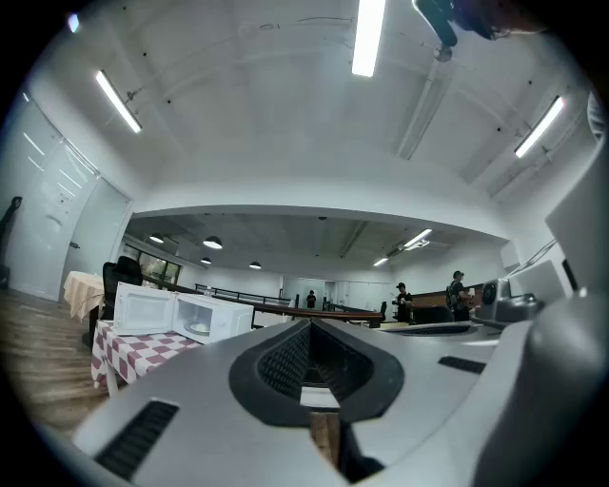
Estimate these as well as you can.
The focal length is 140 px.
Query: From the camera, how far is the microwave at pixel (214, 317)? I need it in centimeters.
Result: 64.1 centimeters.
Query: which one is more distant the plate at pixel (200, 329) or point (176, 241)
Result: Point (176, 241).
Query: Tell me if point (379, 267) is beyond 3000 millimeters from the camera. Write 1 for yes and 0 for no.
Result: 1
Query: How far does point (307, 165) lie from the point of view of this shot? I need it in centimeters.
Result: 193.9 centimeters.
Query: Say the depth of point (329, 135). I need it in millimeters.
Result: 2016 millimeters.
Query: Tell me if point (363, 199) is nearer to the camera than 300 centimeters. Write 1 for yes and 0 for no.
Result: 1
